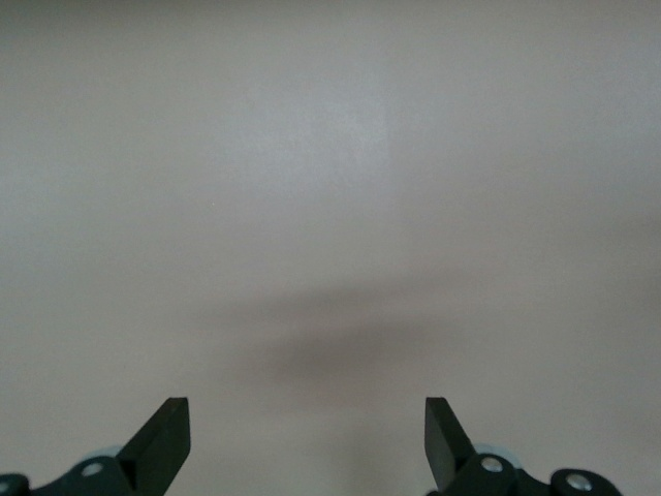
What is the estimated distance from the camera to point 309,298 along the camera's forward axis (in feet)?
1.996

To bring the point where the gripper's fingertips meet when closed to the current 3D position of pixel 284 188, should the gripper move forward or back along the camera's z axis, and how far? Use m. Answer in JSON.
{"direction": "forward", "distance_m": 0.421}

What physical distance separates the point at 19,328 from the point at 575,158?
2.880 feet

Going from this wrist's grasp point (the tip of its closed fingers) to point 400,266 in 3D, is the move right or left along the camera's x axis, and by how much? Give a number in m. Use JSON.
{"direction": "right", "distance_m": 0.110}

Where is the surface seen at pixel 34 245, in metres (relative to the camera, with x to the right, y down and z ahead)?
(-0.448, -0.011, 0.594)

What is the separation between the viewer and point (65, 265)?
1.965 ft

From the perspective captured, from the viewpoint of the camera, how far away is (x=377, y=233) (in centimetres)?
59.5

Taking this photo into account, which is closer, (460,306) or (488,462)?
(488,462)

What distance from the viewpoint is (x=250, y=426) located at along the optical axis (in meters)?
0.638

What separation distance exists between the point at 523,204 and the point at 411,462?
445 mm

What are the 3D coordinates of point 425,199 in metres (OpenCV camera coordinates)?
(0.134, -0.077, 0.588)

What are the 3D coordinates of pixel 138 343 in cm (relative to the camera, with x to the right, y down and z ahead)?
(-30.2, 14.1, 61.7)

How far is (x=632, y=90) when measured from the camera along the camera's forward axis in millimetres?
567

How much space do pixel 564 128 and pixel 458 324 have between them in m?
0.326

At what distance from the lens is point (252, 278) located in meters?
0.604

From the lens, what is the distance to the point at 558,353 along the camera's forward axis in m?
0.623

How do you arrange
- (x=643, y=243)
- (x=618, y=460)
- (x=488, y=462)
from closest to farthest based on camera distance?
(x=488, y=462)
(x=643, y=243)
(x=618, y=460)

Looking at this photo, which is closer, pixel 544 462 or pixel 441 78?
pixel 441 78

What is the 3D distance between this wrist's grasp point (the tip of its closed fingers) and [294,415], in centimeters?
51.4

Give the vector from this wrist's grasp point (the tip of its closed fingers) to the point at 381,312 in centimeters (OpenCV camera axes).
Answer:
(8.3, 2.9, 44.8)

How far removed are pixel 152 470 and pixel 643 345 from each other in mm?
742

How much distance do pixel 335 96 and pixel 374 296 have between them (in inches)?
11.66

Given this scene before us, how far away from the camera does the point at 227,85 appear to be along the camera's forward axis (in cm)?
56.3

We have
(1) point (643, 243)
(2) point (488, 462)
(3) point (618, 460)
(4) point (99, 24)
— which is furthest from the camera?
(3) point (618, 460)

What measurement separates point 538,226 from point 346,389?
1.258 ft

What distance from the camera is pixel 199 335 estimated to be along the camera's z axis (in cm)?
61.6

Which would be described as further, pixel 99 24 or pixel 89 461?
pixel 99 24
